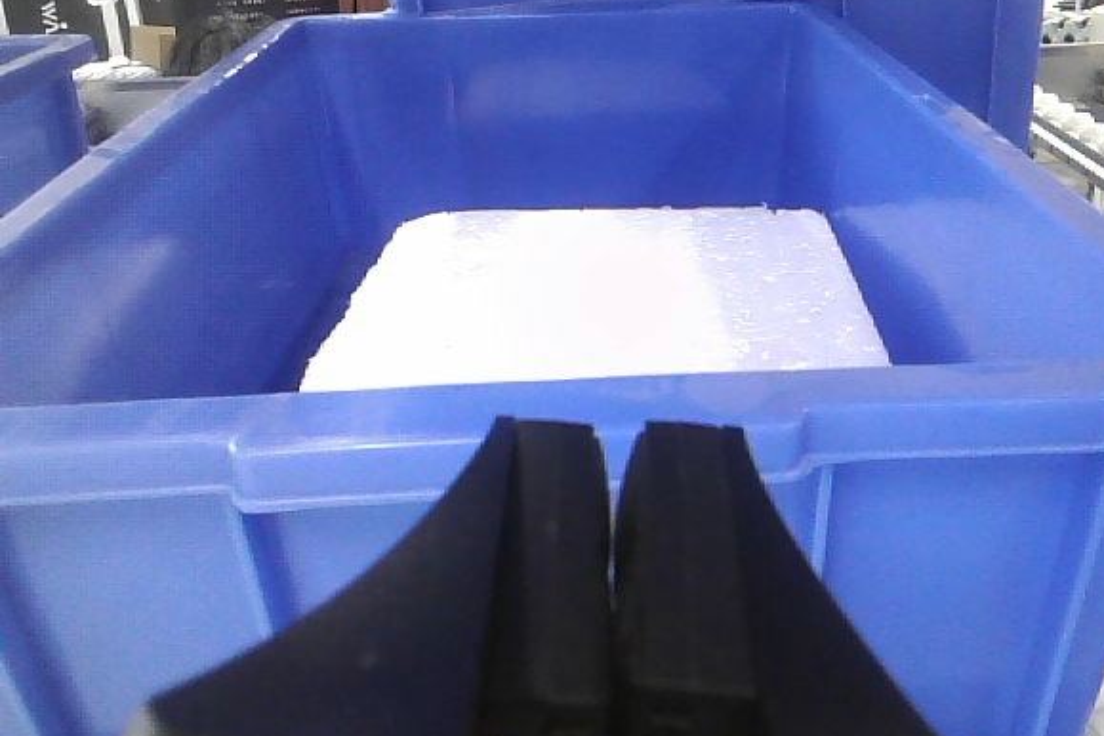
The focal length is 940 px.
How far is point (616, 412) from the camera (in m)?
0.199
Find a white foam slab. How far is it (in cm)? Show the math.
Pixel: (477, 294)
Endpoints: (351, 303), (852, 281)
Size in the image = √((852 − 351)² + (303 − 281)²) = 501 px
Actual size ≈ 23.9 cm
Depth = focal length × actual size ÷ size in the image = 940 × 23.9 ÷ 501 = 44.8 cm
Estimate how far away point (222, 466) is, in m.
0.200
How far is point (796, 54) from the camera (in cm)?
60.9
